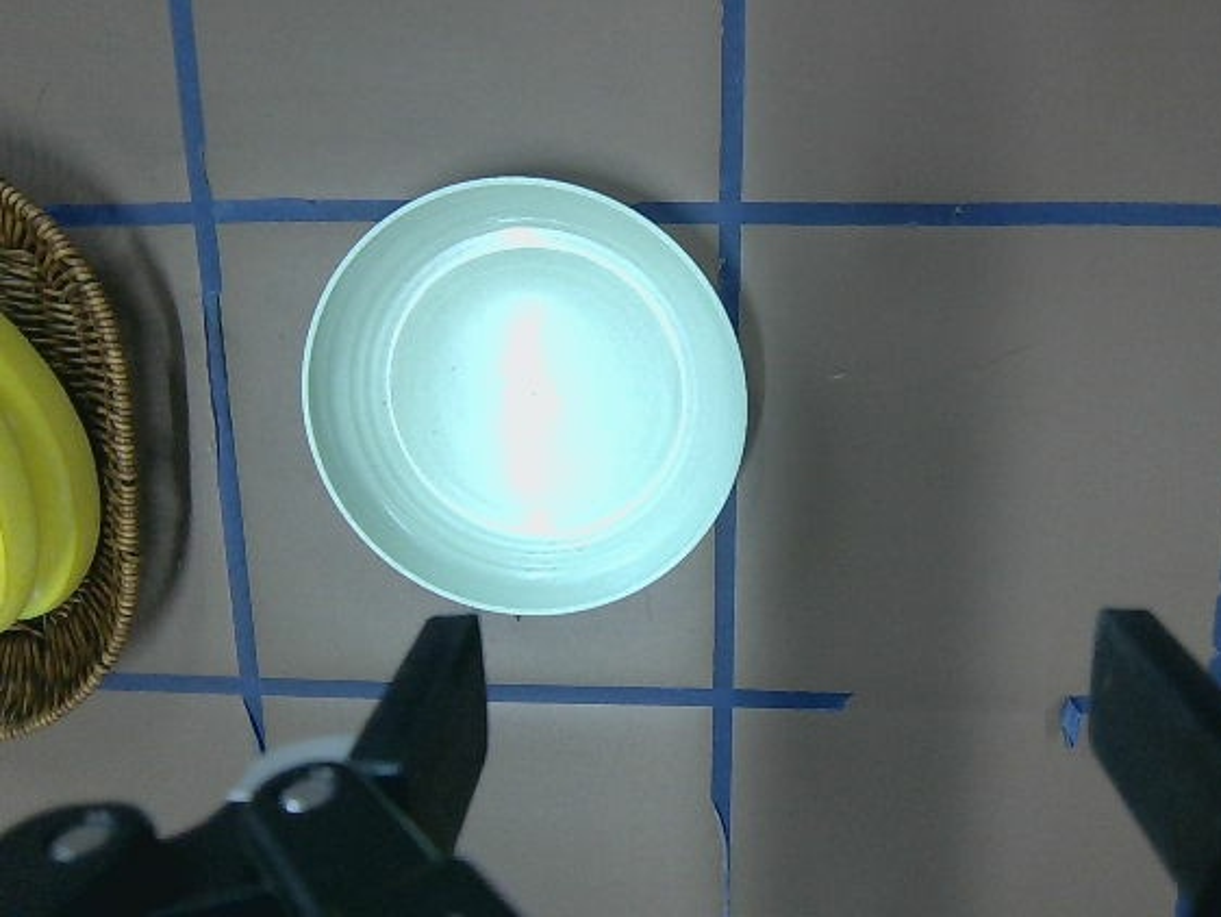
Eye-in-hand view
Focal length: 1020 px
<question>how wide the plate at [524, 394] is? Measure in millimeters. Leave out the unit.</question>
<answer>196</answer>
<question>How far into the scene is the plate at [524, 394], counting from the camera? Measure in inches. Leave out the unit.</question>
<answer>18.3</answer>
